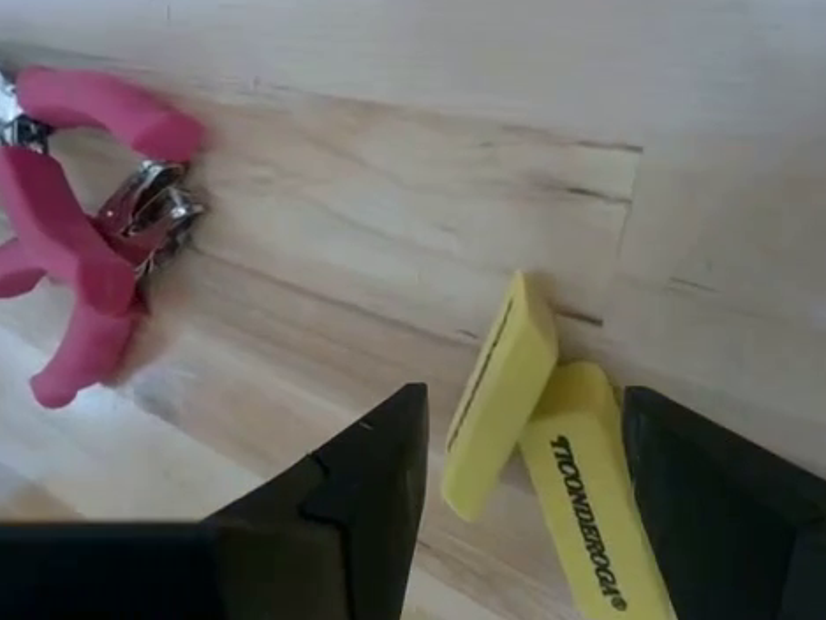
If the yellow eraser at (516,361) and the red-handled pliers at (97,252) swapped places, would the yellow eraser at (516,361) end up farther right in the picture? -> no
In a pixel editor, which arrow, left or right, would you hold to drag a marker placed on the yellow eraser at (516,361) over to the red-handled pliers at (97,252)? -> left
